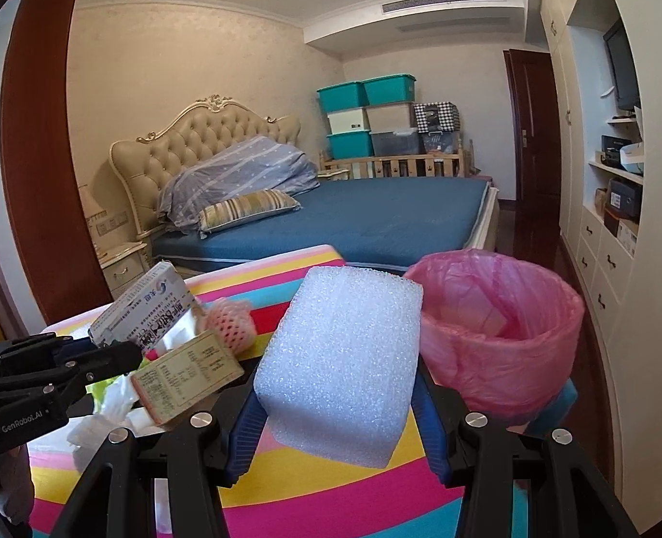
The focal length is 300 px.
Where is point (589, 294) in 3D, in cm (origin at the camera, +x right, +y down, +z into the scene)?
(145.5, 11.2, 120.1)

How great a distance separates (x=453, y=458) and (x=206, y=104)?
2845 mm

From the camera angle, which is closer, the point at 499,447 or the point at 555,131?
the point at 499,447

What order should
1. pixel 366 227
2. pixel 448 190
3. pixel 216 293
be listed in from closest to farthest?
pixel 216 293 < pixel 366 227 < pixel 448 190

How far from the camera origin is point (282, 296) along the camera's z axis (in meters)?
0.446

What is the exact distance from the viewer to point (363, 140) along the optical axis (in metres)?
3.416

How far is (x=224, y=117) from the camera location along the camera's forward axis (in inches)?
91.46

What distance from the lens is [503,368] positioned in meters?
0.227

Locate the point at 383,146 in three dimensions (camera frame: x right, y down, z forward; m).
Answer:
(0.603, -1.471, 3.312)

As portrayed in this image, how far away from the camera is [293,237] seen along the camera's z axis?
1.181m

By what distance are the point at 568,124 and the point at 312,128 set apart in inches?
113.89

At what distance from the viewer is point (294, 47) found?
3.026 metres

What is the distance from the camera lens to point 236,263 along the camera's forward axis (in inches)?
53.08

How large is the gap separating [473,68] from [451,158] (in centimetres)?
158.9

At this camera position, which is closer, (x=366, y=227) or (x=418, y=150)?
(x=366, y=227)

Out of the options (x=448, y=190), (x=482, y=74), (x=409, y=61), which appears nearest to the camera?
(x=448, y=190)

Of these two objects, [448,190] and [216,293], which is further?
[448,190]

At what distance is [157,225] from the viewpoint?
6.308 ft

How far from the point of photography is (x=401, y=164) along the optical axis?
10.688 ft

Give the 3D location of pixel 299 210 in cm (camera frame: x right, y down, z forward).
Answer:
(-17.4, -32.3, 162.1)

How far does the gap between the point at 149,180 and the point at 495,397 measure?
2328 millimetres

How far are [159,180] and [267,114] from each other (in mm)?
1499

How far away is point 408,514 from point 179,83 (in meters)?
2.878
